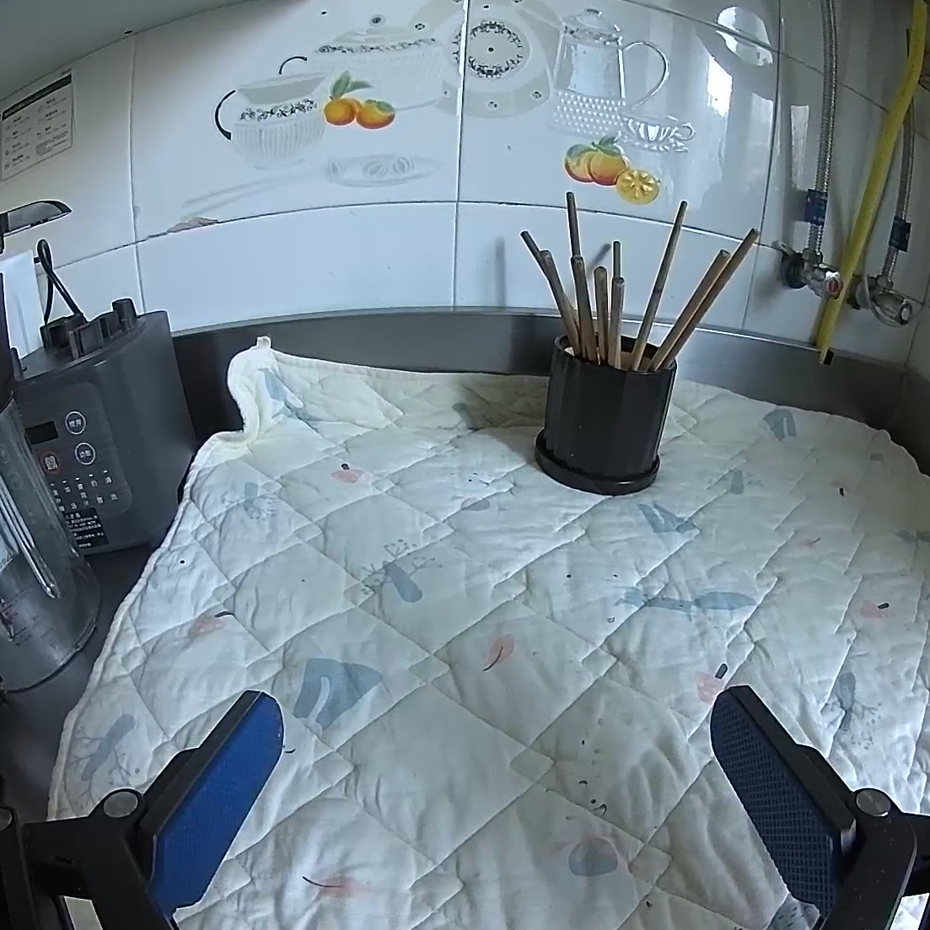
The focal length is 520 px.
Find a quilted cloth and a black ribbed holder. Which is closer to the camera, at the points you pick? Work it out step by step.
Quilted cloth: pixel (500, 839), depth: about 20.5 cm
Black ribbed holder: pixel (599, 443), depth: about 41.3 cm
Comparison: 20.5 < 41.3
Answer: quilted cloth
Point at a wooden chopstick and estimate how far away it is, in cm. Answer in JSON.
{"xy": [678, 336], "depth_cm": 33.2}
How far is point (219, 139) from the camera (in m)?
0.33
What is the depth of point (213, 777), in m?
0.08
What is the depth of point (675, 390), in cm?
52.4
